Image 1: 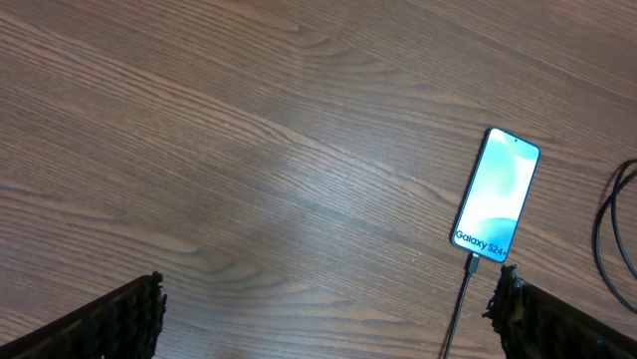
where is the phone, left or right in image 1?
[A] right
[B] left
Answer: [A] right
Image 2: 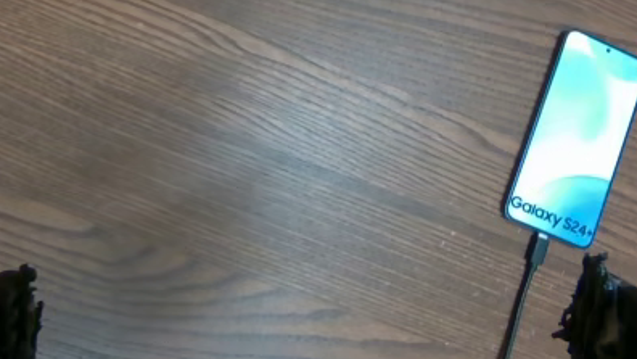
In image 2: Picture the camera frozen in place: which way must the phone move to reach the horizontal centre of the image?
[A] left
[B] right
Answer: [A] left
